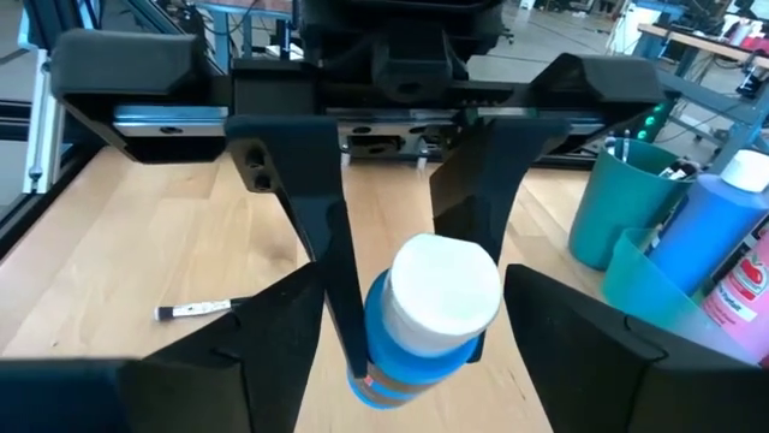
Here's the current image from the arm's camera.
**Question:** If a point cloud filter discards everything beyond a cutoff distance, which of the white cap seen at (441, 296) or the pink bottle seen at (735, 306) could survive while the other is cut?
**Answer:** the white cap

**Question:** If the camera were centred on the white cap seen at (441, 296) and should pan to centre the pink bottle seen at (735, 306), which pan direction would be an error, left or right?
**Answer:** left

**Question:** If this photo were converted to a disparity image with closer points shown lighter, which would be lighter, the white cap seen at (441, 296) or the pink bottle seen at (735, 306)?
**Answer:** the white cap

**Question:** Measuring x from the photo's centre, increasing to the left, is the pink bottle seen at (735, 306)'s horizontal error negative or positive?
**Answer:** negative

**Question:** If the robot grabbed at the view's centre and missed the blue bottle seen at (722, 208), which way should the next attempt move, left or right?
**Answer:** right

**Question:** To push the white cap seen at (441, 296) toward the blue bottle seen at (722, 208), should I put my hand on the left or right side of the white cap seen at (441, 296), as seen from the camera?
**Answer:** left

